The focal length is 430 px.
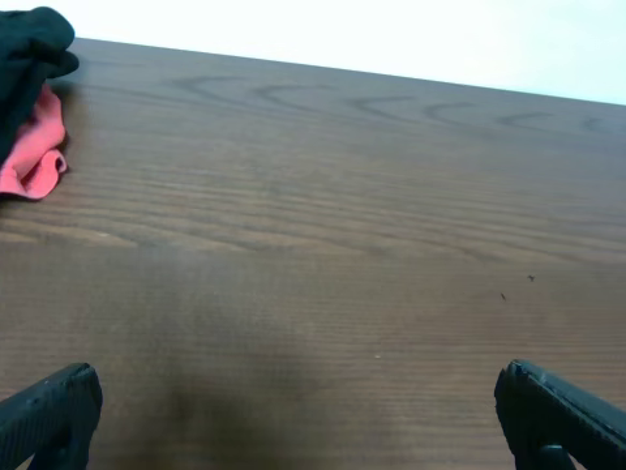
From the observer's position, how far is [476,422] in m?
0.23

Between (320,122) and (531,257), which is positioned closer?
(531,257)

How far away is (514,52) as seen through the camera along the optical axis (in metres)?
0.60

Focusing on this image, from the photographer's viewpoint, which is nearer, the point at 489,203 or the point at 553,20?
the point at 489,203

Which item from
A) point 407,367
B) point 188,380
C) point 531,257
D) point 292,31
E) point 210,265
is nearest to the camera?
point 188,380

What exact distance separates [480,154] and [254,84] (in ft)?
0.87

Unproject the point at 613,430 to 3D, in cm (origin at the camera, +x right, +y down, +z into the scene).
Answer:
(4.5, 2.9, 6.5)

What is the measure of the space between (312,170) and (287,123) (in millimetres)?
83

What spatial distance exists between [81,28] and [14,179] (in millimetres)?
324

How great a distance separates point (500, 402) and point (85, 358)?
0.661 ft

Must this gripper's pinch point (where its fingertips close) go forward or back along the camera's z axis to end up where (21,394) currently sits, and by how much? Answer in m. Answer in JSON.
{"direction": "back", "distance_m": 0.022}

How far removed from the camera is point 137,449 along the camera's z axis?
7.47 inches

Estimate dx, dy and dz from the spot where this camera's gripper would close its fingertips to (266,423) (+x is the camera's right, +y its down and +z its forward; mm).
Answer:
(-19, 60, 115)

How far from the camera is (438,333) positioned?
10.73 inches

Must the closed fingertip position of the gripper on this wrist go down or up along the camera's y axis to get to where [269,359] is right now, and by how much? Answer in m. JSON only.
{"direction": "down", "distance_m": 0.036}

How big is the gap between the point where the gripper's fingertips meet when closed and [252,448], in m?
0.13

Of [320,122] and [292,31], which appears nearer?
[320,122]

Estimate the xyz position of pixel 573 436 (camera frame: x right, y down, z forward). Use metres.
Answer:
(0.044, 0.034, 0.072)

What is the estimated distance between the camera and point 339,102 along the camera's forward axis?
49.5 cm

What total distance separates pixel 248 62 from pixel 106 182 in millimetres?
291

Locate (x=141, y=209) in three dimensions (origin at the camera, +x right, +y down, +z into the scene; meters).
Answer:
(-0.125, -0.019, 0.304)

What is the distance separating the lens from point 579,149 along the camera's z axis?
520mm

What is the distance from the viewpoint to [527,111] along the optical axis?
579 mm

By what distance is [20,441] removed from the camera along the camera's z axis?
0.223 ft

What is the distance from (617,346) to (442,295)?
0.12m

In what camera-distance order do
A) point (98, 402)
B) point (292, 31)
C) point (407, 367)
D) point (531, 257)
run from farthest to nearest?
point (292, 31)
point (531, 257)
point (407, 367)
point (98, 402)

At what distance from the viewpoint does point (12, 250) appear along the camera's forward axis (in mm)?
256
